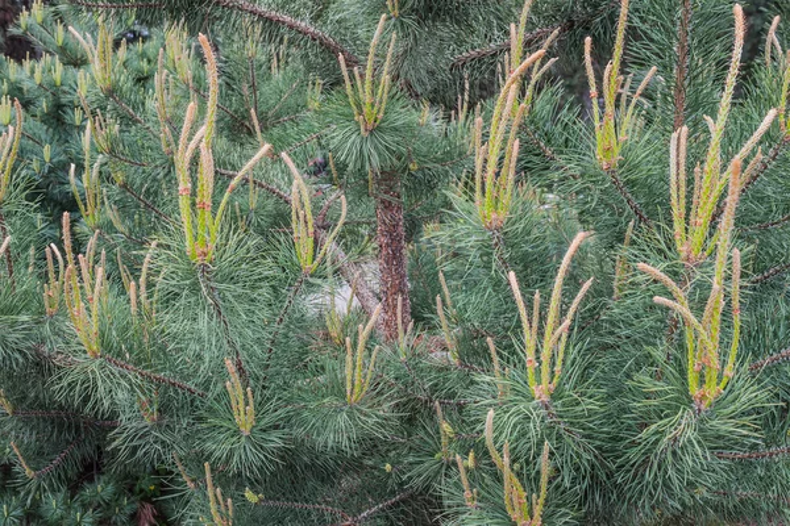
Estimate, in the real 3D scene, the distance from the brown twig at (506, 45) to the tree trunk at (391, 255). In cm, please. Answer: 33.5 cm.
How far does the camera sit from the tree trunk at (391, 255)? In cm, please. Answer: 164.0 cm.
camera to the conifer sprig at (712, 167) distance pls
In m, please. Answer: 1.007 m.
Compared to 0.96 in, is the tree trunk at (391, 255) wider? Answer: Yes.
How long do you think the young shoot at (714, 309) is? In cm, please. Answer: 21.3 cm.
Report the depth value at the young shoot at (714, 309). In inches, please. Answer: 38.0 in.
